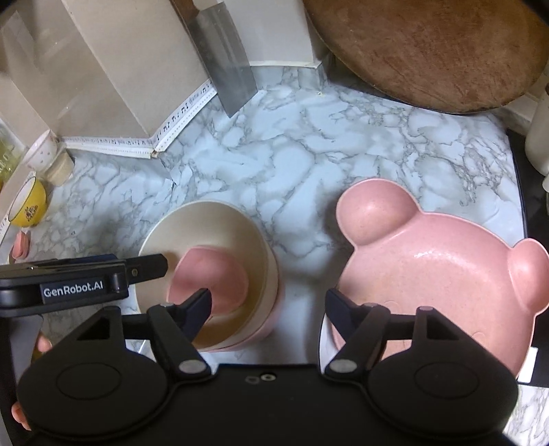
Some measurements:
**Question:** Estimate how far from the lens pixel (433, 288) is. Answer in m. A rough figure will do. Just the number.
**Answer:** 0.19

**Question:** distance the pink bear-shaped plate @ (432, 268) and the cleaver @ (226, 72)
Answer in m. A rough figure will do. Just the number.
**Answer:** 0.40

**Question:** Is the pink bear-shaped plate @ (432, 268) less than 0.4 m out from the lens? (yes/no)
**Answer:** yes

